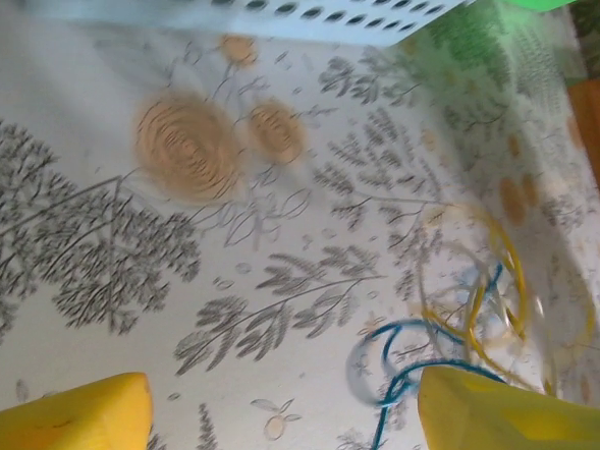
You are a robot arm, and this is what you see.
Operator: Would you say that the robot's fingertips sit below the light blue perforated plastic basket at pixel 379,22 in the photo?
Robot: Yes.
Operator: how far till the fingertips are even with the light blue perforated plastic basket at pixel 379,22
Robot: 14.8 cm.
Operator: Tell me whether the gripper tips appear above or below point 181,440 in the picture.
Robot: Above.
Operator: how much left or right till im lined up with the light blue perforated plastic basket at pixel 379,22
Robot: 4.7 cm to the right.
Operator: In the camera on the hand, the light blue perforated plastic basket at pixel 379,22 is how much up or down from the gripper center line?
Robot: 8.5 cm up.
